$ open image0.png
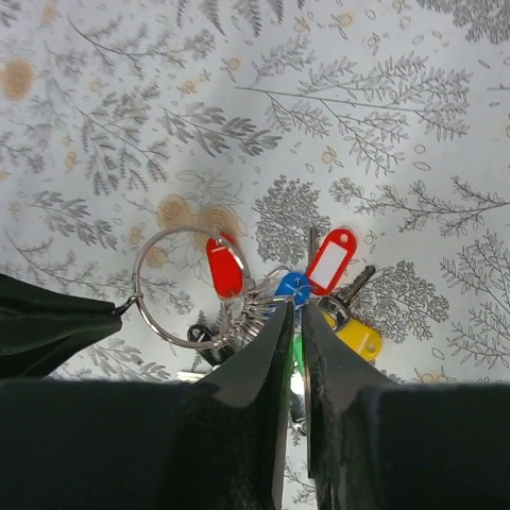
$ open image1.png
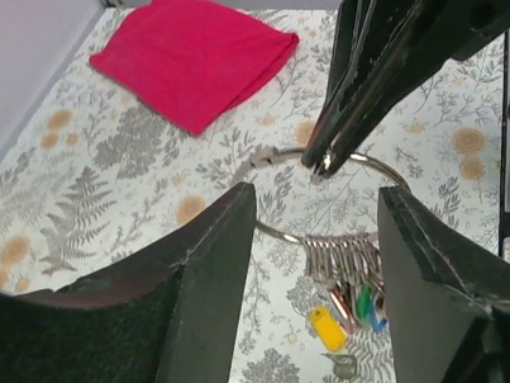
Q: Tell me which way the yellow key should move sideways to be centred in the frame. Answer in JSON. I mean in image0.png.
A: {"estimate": "left"}
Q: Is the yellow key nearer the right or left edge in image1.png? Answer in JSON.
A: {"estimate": "right"}
